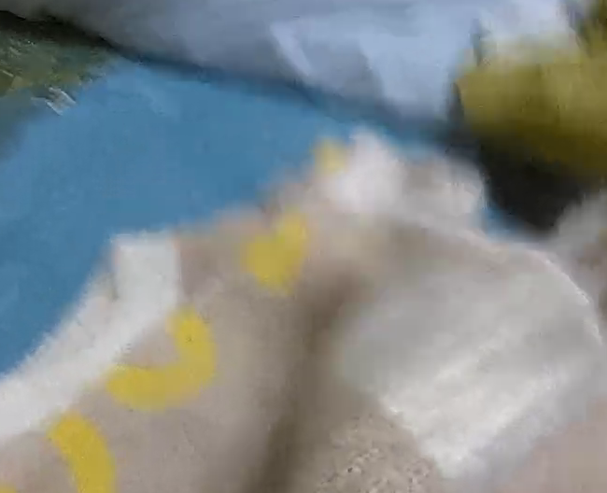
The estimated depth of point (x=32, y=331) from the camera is 28.6 centimeters.
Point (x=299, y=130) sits 47.4 centimeters from the camera.
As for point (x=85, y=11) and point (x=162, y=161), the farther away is point (x=85, y=11).
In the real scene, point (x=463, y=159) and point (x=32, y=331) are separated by 34.7 centimeters, point to point.
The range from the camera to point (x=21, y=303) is 29.9 centimeters.
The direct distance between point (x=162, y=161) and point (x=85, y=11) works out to 27.2 centimeters.
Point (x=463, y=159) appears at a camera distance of 45.8 centimeters.
